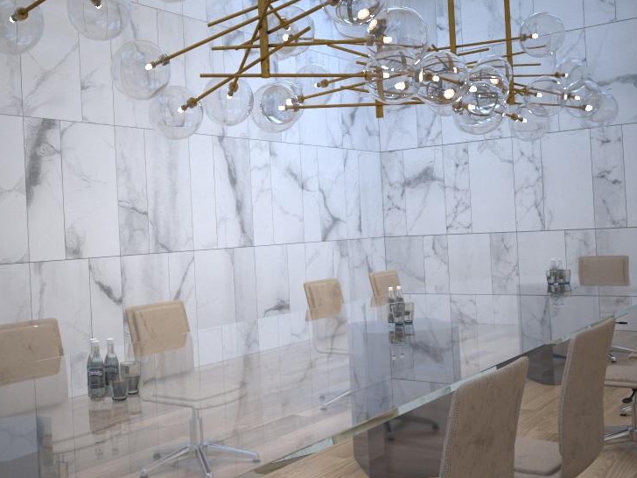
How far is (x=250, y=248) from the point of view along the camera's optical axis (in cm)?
895

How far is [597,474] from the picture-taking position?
4.34 meters

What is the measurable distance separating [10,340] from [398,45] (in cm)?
247

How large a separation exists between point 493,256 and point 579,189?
4.66 ft

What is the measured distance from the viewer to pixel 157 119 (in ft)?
12.8

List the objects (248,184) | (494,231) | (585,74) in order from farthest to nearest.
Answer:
(494,231), (248,184), (585,74)

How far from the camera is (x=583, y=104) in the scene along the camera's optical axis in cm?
568

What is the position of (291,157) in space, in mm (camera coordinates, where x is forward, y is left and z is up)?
(9659, 335, 1022)

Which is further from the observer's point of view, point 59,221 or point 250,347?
point 59,221

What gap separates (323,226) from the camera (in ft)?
33.4

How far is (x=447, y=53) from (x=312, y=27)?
789 mm

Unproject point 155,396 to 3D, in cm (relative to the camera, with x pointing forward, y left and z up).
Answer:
(283, 60, -57)

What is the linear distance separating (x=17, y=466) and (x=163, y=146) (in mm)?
6101

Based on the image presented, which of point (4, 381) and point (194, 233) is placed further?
point (194, 233)

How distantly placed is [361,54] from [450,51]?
1.51 metres

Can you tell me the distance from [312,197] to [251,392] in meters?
7.27

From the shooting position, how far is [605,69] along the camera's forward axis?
959 centimetres

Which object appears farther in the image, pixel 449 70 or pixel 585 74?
pixel 585 74

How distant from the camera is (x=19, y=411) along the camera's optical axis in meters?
2.66

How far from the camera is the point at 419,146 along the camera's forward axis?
11072 mm

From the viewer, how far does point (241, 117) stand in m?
4.16

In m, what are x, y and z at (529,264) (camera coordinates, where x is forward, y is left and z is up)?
(10.23, -2.75, -0.33)

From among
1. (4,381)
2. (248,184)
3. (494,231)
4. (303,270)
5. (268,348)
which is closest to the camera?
(4,381)
